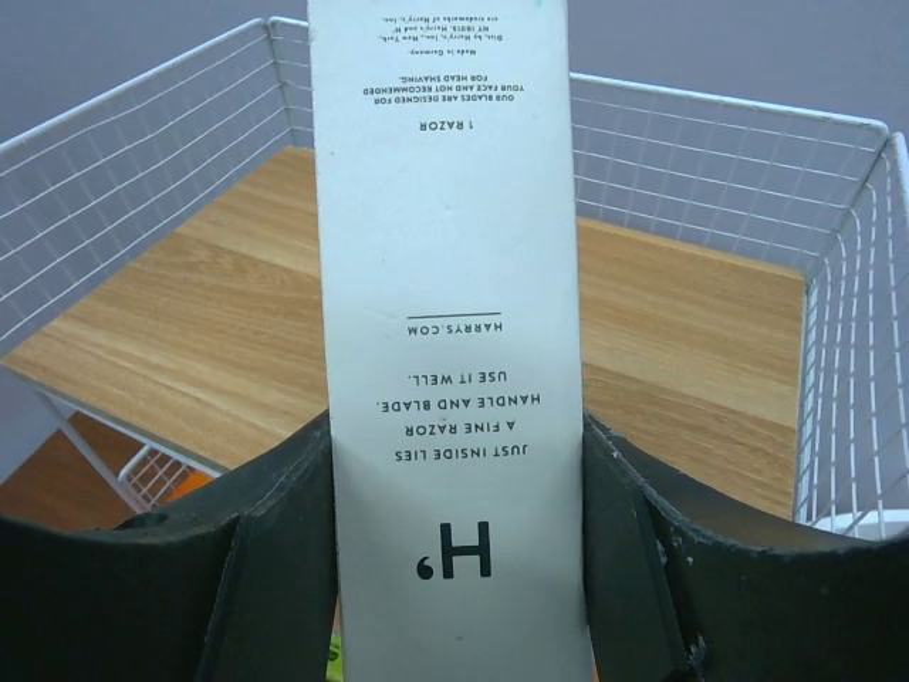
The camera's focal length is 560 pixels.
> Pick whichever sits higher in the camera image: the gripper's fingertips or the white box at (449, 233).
The white box at (449, 233)
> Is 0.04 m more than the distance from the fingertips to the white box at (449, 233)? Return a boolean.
False
